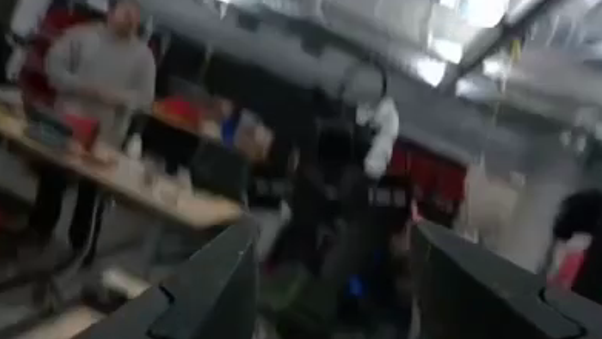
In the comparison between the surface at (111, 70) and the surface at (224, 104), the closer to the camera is the surface at (111, 70).
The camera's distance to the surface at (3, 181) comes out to 3.1 metres.
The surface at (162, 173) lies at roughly 2.7 metres from the camera.
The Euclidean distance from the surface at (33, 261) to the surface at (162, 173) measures 1.1 metres.
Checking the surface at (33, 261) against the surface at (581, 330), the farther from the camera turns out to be the surface at (33, 261).
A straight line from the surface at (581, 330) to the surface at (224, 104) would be 5.0 metres long.
